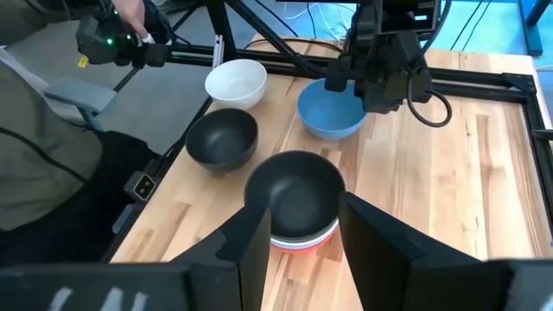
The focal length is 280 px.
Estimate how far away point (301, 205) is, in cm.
46.1
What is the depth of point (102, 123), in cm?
200.1
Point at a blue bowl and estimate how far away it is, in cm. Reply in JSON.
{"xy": [331, 112], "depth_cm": 64.4}
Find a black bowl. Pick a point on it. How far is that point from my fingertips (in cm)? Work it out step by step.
Where the fingertips would meet: pixel (309, 204), depth ~ 10.9 cm
Black bowl: pixel (221, 137), depth ~ 62.9 cm
Forward = object depth - fingertip depth = 62.9 - 10.9 = 52.0 cm
Right of the fingertips ~ -14.6 cm
Down from the fingertips ~ -5.9 cm
Distance = sqrt(forward**2 + right**2 + down**2) = sqrt(52.0**2 + (-14.6)**2 + (-5.9)**2) = 54.3 cm
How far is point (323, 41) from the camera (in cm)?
86.7
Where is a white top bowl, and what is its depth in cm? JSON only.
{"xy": [237, 80], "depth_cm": 73.3}
